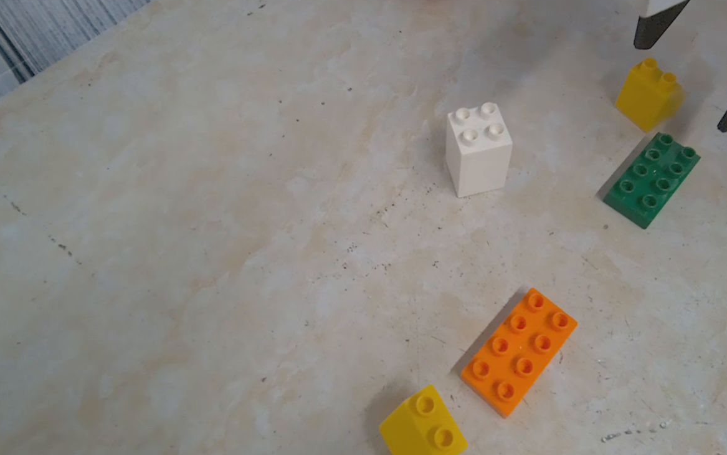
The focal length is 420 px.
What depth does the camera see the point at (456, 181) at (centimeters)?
26.0 cm

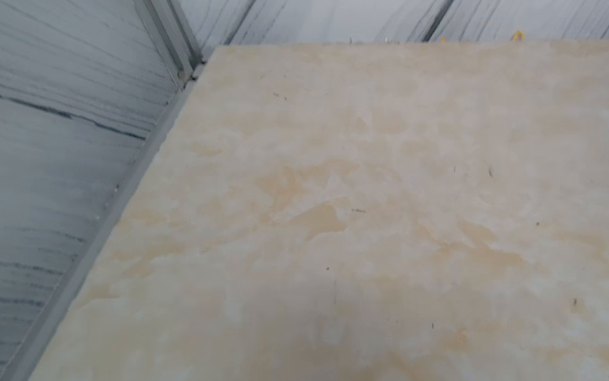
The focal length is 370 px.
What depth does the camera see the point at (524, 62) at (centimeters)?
32.4 cm

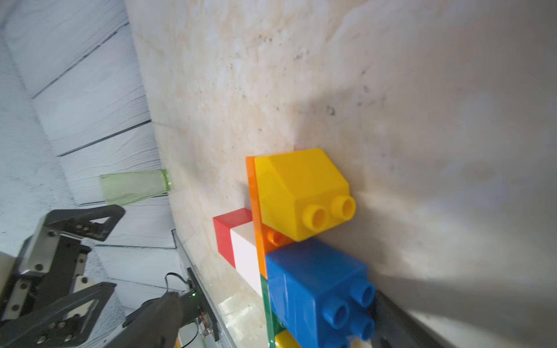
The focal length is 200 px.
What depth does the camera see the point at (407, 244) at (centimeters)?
7.4 cm

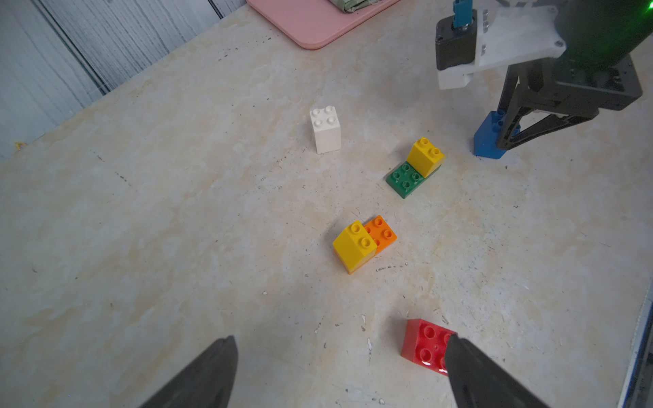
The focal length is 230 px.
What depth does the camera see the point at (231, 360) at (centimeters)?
9.2 cm

